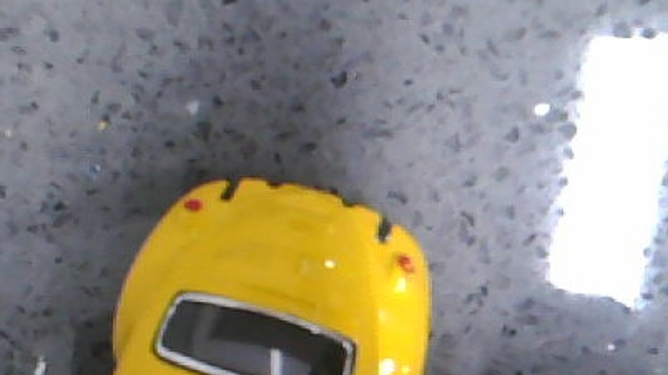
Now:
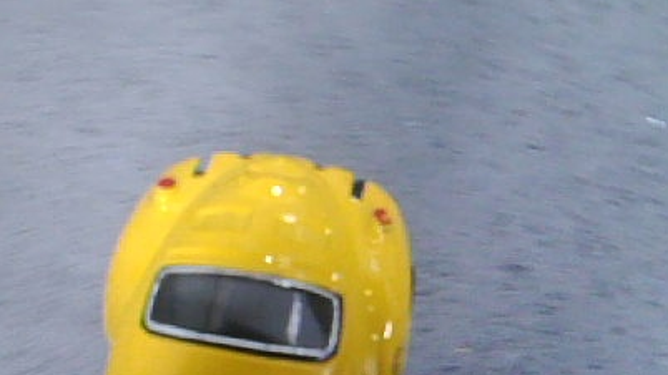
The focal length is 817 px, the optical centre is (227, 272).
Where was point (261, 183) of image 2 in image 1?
moved
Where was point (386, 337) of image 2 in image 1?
moved
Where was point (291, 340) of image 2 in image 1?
moved
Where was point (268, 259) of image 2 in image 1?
moved
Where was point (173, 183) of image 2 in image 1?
moved
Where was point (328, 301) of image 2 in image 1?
moved
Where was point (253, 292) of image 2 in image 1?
moved
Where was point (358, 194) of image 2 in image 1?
moved
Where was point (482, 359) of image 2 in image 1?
[105, 124]
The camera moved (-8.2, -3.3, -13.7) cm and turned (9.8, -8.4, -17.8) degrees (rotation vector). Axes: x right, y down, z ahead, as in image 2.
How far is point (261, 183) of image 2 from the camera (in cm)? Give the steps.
Same point in image 1: it moved, so can't triangulate
Depth ≈ 11.6 cm
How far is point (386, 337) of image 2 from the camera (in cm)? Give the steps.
Same point in image 1: it moved, so can't triangulate
Depth ≈ 11.5 cm
